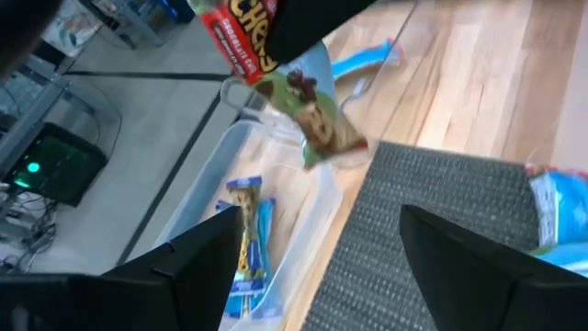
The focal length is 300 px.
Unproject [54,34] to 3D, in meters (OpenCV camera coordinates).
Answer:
(-2.755, -1.533, 3.356)

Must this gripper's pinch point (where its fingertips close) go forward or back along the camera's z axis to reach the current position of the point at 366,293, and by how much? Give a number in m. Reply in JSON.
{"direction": "forward", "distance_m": 0.161}

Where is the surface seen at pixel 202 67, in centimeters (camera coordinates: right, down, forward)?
(-70.6, -76.4, 223.6)

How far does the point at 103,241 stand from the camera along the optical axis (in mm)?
1902

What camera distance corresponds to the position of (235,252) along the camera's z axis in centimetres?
9.7

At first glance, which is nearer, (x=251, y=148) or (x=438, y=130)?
(x=438, y=130)

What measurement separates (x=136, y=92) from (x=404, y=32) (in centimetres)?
272.3

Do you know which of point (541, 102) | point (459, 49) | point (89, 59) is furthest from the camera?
point (89, 59)

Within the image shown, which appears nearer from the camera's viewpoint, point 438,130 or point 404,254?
point 404,254

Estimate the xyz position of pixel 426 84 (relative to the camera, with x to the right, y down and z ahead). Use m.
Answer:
(0.150, -0.097, 0.339)

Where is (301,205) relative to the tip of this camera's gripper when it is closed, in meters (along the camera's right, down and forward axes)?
(-0.004, 0.023, 0.236)

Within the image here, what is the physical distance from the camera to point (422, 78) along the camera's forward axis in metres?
0.346

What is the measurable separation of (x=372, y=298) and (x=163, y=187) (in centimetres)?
180.2

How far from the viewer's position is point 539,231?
226 mm

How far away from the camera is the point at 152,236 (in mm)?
1690

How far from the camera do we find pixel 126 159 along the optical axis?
7.171 feet

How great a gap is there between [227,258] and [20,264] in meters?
3.103

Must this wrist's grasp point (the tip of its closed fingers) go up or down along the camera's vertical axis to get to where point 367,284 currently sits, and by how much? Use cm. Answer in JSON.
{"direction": "down", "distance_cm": 8.7}

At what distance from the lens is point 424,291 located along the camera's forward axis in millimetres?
90

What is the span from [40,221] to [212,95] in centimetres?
176.4

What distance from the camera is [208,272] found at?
0.245ft

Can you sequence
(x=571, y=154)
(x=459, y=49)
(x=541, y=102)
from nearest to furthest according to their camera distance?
(x=571, y=154)
(x=541, y=102)
(x=459, y=49)

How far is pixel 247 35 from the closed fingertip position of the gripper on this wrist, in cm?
7.6

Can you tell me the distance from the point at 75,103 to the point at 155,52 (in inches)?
32.09

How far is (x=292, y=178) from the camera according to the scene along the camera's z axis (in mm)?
369

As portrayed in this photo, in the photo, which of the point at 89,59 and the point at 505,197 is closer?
the point at 505,197

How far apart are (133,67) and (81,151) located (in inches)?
40.97
